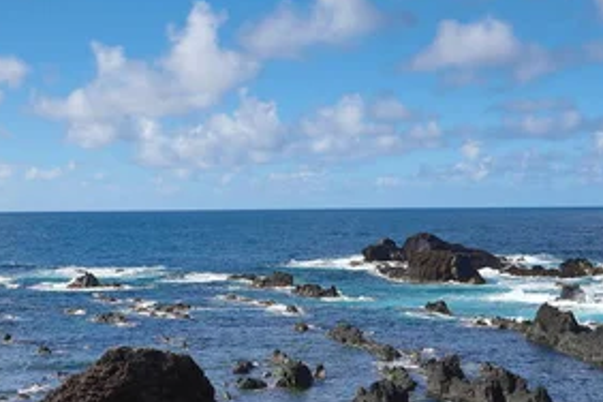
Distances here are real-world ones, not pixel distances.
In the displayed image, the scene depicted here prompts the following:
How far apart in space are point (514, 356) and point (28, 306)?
141 feet

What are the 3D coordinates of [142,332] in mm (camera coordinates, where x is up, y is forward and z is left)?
(-9496, 62683, 11483)

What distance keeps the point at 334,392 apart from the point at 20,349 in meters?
22.4

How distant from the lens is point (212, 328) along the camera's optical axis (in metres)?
65.2

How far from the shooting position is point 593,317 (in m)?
68.9

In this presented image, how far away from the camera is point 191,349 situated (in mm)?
56261

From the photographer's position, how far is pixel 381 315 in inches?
2812

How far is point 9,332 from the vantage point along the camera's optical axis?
6165 cm

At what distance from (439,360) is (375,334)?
12562mm

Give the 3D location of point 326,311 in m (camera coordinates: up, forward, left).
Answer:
(-9.33, 74.06, -2.05)

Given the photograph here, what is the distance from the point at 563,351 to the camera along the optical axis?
182 feet

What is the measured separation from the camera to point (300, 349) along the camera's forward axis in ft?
185

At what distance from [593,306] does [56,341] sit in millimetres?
44595

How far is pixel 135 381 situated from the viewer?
17074mm

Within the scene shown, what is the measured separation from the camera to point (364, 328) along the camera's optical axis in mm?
64866

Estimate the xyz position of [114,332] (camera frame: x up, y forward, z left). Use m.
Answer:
(-9.49, 62.60, 13.48)
